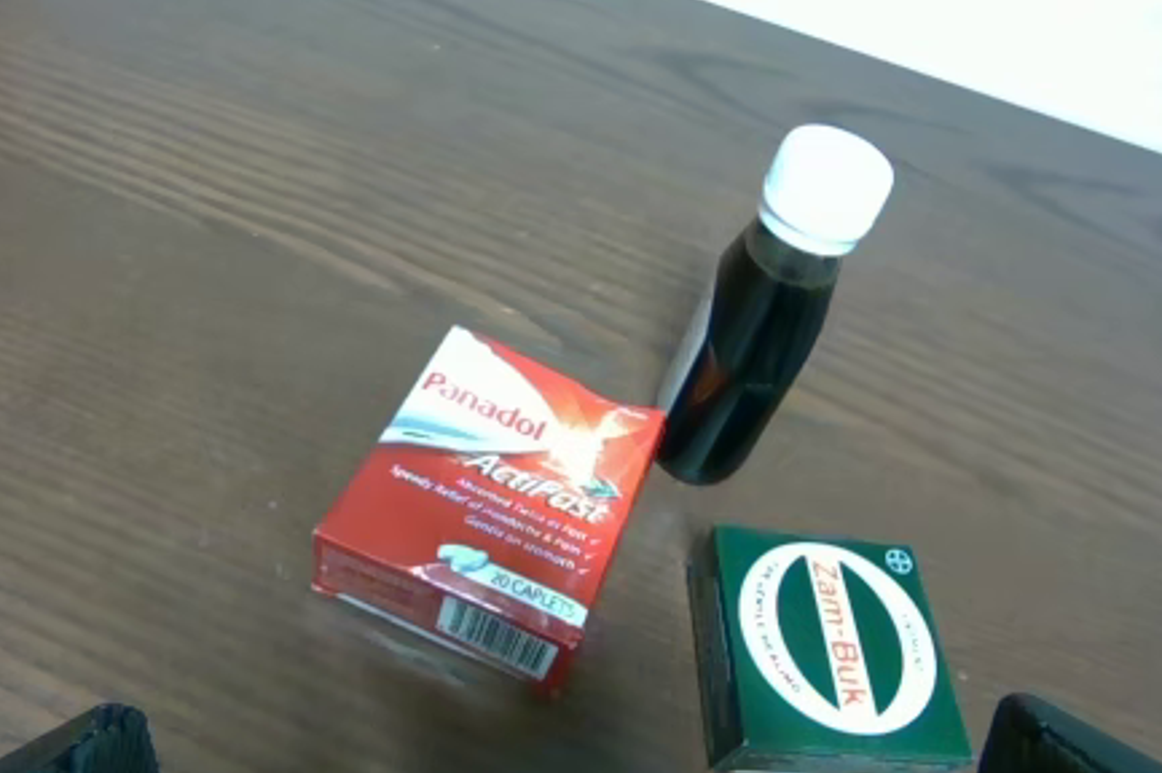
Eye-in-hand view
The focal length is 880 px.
What's the minimum gripper opening that fits around the dark bottle? Round it.
=> About 3 cm
What's the minimum gripper opening that fits around the white cap? Round it.
=> About 3 cm
What's the minimum gripper opening that fits around the red Panadol box seen at [468, 532]? Round it.
=> About 7 cm
Check the length of the dark bottle. Round it.
=> About 11 cm
Now find how far the green Zam-Buk box seen at [825, 683] is from the red Panadol box seen at [468, 532]. Round it.
=> About 10 cm
